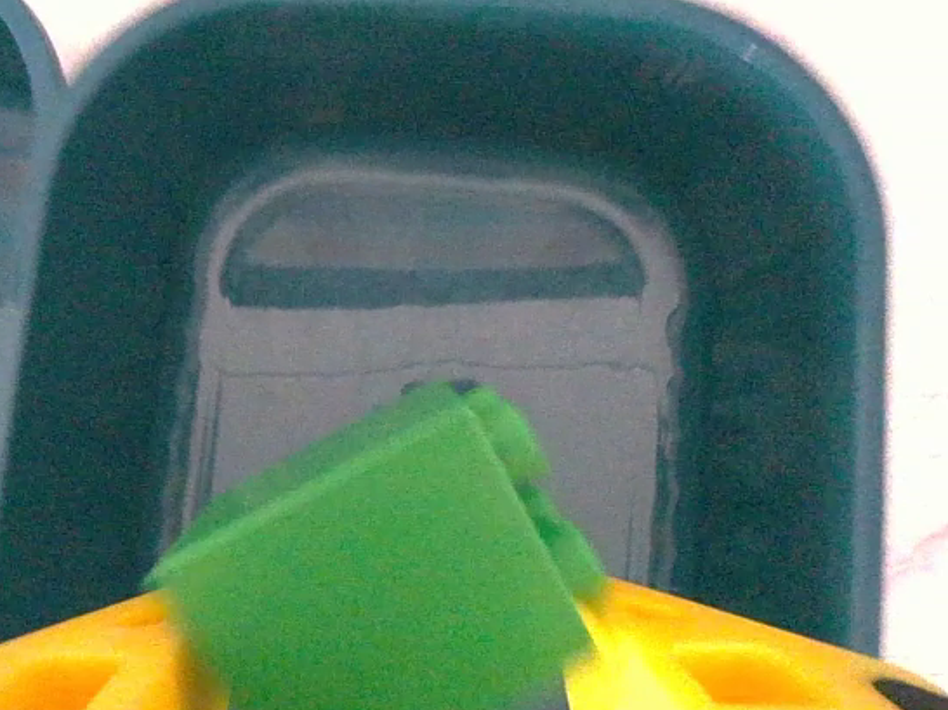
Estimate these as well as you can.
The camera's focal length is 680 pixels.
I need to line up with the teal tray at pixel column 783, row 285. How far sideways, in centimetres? Probably 8.7 centimetres right.
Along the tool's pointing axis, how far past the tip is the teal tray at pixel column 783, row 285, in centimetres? Roughly 7.5 centimetres ahead of the tips.
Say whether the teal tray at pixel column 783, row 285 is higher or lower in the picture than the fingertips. The teal tray at pixel column 783, row 285 is higher in the picture.
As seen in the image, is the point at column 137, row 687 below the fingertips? Yes.
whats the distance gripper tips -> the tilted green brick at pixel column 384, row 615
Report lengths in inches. roughly 1.0 inches
